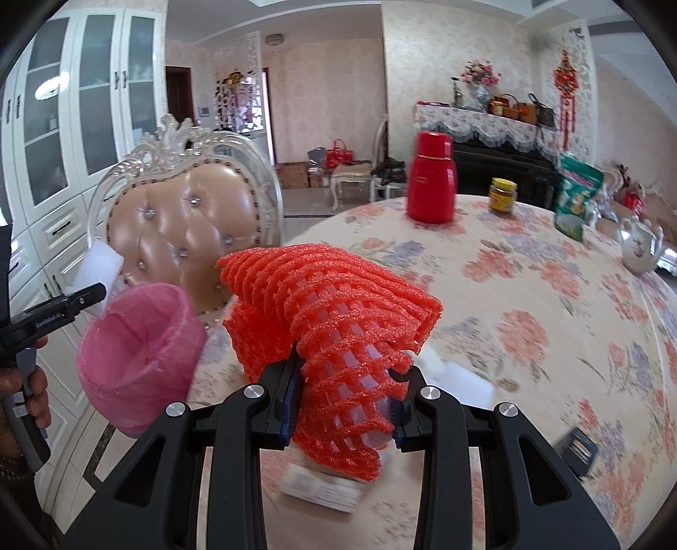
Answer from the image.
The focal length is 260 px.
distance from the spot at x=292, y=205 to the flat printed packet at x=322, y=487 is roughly 337.1 centimeters
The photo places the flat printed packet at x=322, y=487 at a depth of 16.6 centimeters.
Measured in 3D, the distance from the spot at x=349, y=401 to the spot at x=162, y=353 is 29.2 centimeters.
